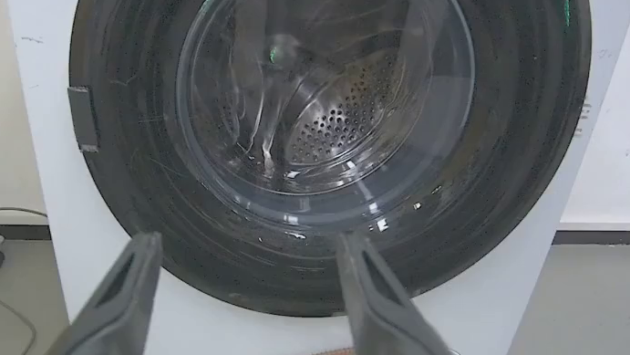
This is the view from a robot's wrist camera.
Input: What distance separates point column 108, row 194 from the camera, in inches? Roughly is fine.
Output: about 17 in
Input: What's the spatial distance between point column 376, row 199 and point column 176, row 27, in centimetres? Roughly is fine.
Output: about 29 cm
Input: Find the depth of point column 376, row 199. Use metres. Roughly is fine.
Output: about 0.55 m
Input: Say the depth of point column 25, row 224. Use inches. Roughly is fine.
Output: about 40 in
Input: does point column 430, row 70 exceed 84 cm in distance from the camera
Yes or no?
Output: no
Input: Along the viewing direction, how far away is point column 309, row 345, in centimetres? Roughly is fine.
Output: about 59 cm
